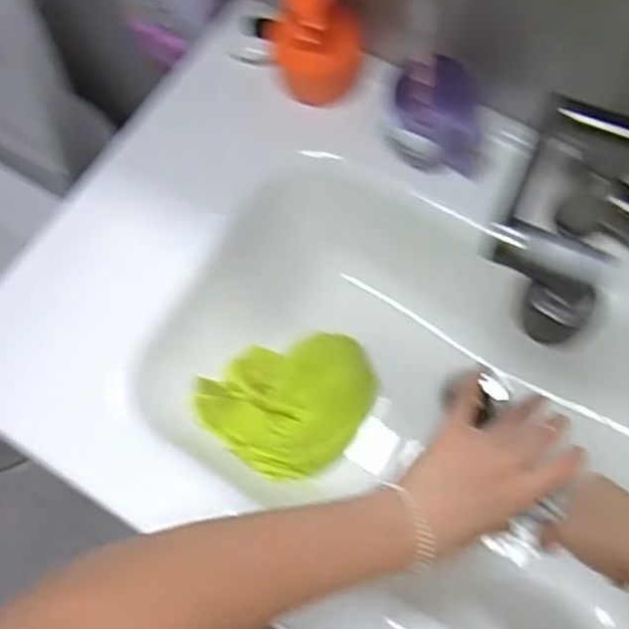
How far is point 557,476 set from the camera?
0.52 metres

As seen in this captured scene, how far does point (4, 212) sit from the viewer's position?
4.006ft

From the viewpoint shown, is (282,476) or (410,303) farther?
(410,303)

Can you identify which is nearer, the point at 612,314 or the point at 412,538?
the point at 412,538

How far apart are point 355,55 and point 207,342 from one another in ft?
0.99

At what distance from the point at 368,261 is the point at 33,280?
0.32m

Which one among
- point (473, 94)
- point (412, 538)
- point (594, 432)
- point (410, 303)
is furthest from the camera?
point (410, 303)

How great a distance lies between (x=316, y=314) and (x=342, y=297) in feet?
0.11

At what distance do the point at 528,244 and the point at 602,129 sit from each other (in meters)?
0.18

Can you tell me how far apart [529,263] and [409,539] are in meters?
0.19

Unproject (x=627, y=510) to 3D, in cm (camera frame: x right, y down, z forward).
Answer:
(21.3, 13.3, 50.7)

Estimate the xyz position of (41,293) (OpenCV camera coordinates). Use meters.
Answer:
(-0.246, -0.020, 0.672)

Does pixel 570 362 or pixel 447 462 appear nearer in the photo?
pixel 447 462

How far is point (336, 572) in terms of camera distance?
0.44 metres

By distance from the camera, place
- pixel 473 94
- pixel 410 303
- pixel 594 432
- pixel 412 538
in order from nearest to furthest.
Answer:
pixel 412 538, pixel 473 94, pixel 594 432, pixel 410 303

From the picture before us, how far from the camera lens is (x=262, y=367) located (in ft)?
2.31

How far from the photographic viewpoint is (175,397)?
2.208 feet

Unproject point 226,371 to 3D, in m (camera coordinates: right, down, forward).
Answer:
(-0.083, 0.053, 0.703)

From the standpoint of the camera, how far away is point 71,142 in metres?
0.93

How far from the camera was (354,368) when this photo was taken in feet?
2.30

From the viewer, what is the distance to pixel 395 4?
0.65m

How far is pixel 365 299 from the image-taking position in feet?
2.52

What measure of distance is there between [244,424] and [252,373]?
5.0 cm
